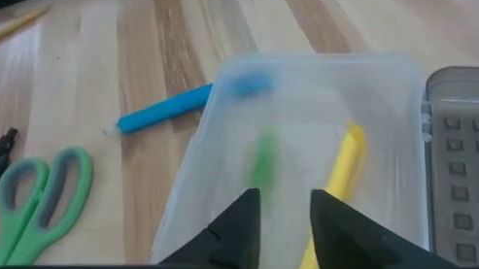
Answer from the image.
With depth held fixed, what translation aligns the gripper with the scissors at pixel (26, 233)? Report lengths in m. Answer: 0.168 m left, then 0.076 m down.
How far from the tips of my gripper is the yellow pen at pixel (346, 173)? Report lengths in m. Answer: 0.092 m.
How deep is the scissors at pixel (26, 233) relative to the fingertips, in the gripper's pointing direction? Report lengths in m. Answer: 0.084 m.
